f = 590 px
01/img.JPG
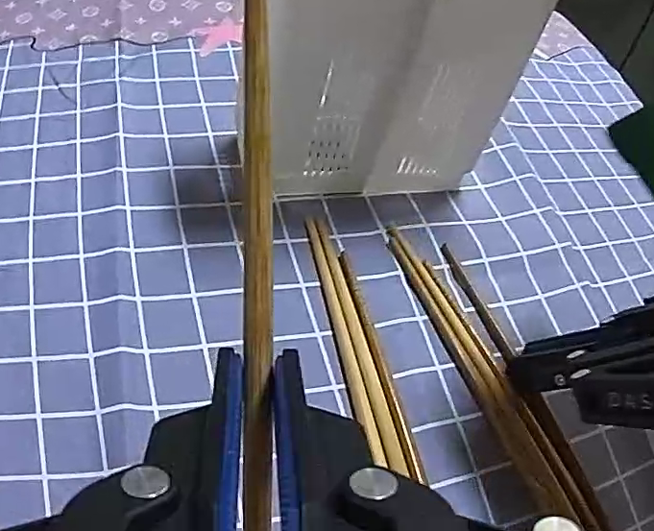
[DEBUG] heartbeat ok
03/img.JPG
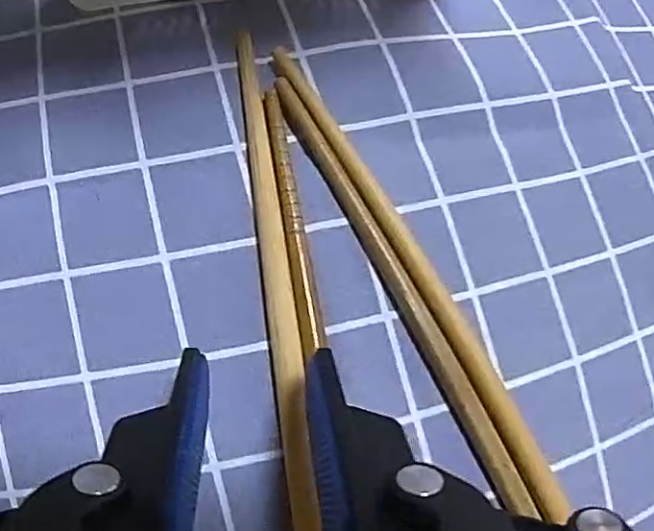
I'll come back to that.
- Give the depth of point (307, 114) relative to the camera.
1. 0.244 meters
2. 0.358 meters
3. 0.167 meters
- 3
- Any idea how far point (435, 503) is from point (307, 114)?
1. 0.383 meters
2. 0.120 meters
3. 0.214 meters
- 2
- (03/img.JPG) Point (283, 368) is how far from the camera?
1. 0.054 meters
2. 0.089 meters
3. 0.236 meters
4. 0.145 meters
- 4
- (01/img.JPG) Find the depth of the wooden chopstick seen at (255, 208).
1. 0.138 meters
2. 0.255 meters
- 1
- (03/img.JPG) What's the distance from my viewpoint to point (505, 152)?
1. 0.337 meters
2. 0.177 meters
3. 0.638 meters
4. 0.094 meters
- 2
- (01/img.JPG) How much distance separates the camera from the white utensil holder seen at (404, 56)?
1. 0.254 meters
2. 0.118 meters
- 1
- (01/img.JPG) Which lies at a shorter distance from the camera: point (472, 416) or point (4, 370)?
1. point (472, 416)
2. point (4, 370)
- 2
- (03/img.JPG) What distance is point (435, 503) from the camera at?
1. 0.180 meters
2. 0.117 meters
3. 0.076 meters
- 3
